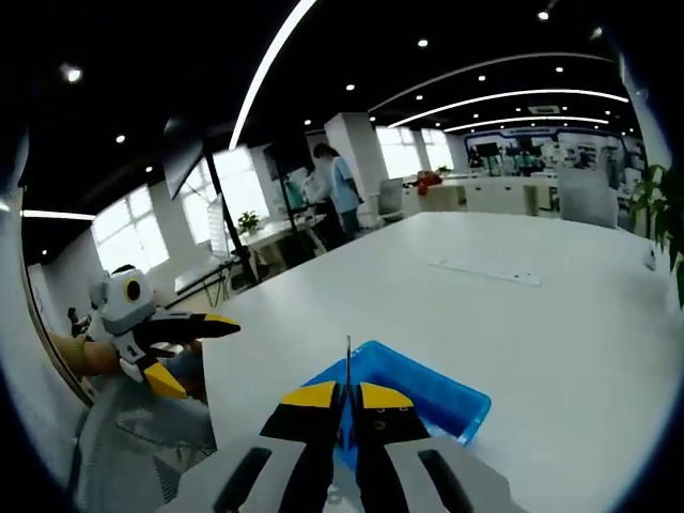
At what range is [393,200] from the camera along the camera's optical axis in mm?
2111

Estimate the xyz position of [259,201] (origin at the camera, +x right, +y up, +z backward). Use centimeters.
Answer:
(-160.0, 134.8, -385.2)

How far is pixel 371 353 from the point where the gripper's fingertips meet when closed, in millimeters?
146

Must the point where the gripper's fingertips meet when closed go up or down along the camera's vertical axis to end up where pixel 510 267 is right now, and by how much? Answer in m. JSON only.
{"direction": "up", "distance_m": 0.075}

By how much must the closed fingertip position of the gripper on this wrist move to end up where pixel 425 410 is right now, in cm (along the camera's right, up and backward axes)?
(8.4, -8.7, -7.5)

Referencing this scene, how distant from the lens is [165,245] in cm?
305.5

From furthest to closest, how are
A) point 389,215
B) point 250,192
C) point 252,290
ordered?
point 250,192
point 389,215
point 252,290

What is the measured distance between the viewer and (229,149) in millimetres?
3294

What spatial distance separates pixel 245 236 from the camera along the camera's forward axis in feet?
8.75

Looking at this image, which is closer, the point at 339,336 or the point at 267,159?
the point at 339,336

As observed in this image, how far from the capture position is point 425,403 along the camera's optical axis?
0.675ft

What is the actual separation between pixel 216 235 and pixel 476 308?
2.974 feet

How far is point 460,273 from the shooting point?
459 millimetres

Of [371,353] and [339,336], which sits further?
[339,336]

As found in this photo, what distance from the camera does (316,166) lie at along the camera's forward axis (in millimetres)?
2277

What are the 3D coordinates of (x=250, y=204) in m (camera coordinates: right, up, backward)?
(-1.739, 1.273, -3.775)

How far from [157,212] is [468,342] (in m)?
4.50

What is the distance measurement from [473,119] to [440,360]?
21.812 feet

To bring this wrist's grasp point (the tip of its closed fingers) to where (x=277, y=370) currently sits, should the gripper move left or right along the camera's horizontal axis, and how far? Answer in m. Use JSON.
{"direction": "left", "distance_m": 0.113}

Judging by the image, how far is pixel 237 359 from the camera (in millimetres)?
376

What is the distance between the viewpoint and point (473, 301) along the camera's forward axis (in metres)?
0.35

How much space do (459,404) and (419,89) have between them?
178.57 inches

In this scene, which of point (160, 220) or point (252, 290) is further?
point (160, 220)

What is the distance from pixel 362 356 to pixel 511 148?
6.20 meters

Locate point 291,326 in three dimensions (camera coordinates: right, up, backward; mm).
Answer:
(-110, -109, -446)

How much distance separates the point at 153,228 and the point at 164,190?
693 millimetres

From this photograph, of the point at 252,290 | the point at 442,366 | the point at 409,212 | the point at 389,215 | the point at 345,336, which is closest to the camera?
the point at 442,366
